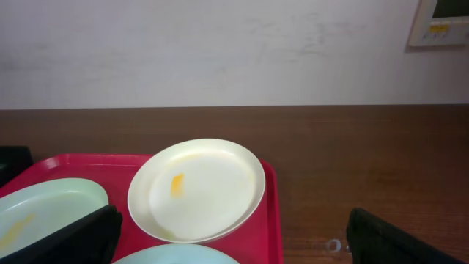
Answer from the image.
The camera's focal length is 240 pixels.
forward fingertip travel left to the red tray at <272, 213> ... 15.2 cm.
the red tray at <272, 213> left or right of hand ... Right.
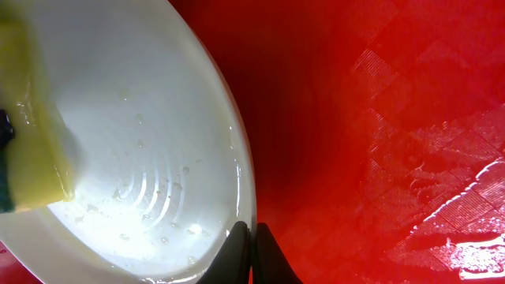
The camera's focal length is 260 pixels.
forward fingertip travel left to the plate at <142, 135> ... 3.4 cm.
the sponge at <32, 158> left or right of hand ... Left.
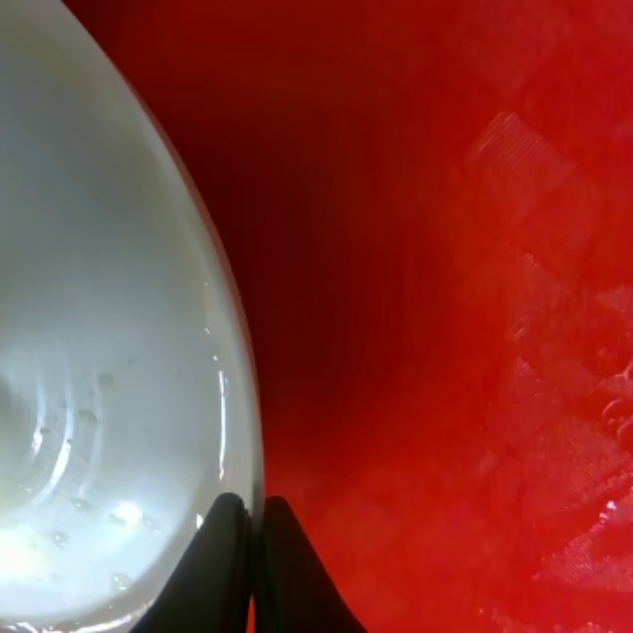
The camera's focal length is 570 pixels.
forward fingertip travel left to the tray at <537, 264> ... 0.7 cm.
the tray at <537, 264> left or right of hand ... Right.
